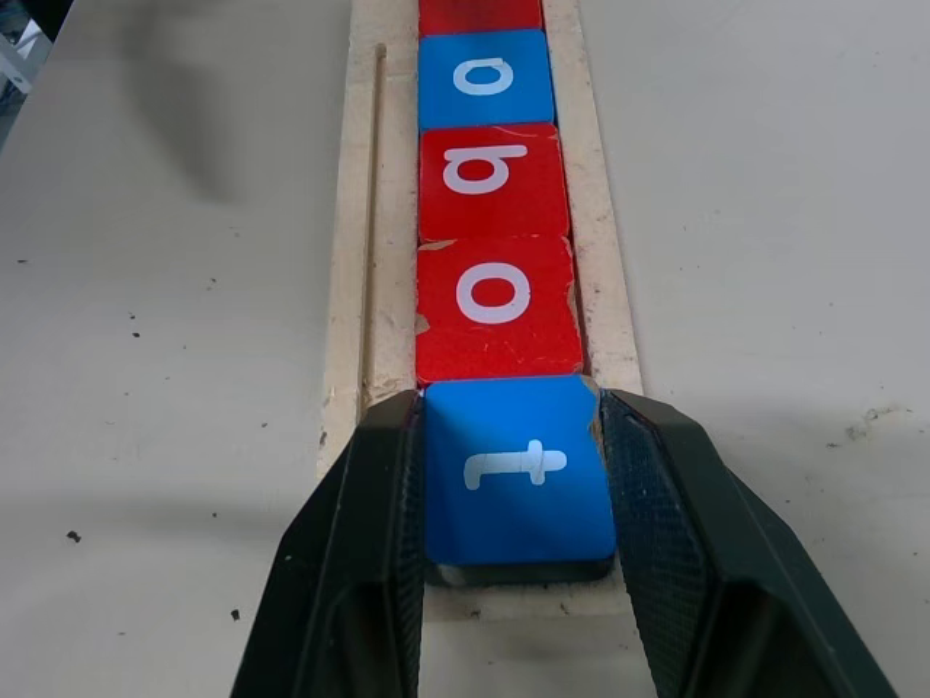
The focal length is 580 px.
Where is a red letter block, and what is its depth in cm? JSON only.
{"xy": [496, 298], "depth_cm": 10.8}
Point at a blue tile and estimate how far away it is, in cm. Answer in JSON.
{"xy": [502, 64], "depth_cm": 13.5}
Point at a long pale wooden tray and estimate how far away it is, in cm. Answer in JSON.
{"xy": [372, 290], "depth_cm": 11.7}
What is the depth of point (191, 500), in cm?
10.6
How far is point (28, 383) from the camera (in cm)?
12.0
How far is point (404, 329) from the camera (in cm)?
11.2
